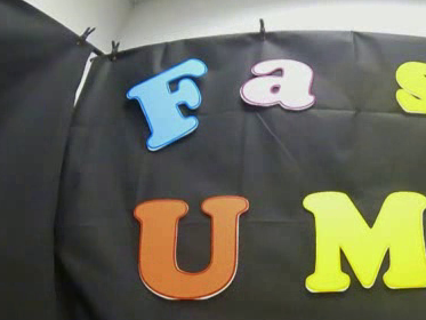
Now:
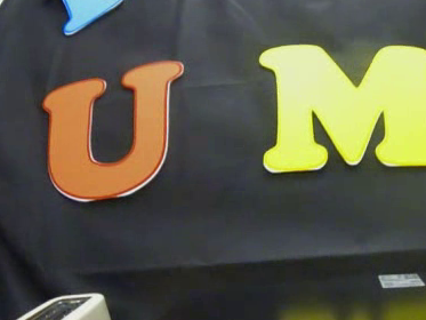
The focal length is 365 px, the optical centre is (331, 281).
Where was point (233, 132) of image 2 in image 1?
[284, 259]
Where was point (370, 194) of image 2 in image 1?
[378, 308]
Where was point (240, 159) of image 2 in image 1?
[288, 280]
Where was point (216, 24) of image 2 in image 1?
[270, 166]
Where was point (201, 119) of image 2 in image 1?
[261, 246]
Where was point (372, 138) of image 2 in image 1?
[381, 268]
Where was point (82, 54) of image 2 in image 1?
[165, 172]
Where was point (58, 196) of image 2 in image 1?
[147, 291]
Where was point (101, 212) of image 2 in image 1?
[182, 308]
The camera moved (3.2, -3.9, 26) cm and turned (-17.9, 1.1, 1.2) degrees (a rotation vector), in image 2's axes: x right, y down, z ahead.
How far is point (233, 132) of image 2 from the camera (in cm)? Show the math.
In image 1: (284, 259)
Lens distortion: too large to triangulate
Estimated depth ~ 54.1 cm
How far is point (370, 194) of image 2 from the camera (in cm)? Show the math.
In image 1: (378, 308)
Lens distortion: too large to triangulate
Estimated depth ~ 57.1 cm
